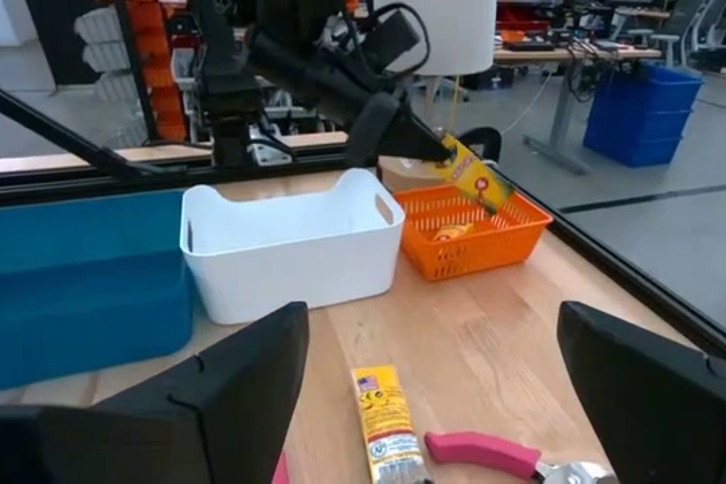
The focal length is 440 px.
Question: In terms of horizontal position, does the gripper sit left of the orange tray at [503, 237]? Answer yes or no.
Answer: Yes

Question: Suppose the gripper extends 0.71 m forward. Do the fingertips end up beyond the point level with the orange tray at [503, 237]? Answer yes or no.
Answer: Yes

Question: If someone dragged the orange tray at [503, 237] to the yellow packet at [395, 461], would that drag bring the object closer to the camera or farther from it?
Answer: closer

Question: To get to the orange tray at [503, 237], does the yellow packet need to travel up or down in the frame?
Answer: up

